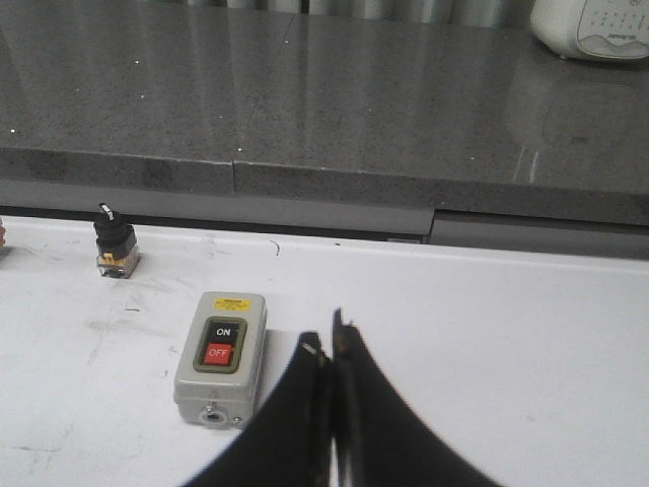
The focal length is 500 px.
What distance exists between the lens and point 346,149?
1.824ft

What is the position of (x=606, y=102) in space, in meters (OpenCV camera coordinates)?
(0.403, -0.182, 0.711)

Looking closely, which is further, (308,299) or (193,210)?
(193,210)

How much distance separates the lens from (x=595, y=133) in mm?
628

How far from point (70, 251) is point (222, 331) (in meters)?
0.246

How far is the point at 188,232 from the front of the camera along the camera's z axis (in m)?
0.574

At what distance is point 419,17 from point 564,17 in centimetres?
31.2

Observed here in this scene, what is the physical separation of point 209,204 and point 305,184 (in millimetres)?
118

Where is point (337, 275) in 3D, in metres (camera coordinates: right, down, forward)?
(0.017, 0.047, 0.531)

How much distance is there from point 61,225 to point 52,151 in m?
0.092

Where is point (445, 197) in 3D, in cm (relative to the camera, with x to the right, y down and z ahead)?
(13.2, -3.6, 52.9)

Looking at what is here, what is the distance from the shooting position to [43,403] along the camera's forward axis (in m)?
0.392

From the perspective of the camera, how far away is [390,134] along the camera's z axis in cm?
59.3

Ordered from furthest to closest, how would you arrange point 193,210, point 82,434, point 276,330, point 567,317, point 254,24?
point 254,24
point 193,210
point 567,317
point 276,330
point 82,434

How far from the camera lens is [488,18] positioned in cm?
103.4

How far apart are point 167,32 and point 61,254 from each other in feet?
1.601

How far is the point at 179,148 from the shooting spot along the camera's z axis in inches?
21.13

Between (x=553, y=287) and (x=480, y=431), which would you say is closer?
(x=480, y=431)

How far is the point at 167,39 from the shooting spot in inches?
32.58

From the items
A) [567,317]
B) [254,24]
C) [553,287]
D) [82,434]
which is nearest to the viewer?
[82,434]

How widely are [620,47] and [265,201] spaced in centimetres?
64.5

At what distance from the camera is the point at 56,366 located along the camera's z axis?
0.420 metres

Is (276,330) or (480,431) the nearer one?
(480,431)
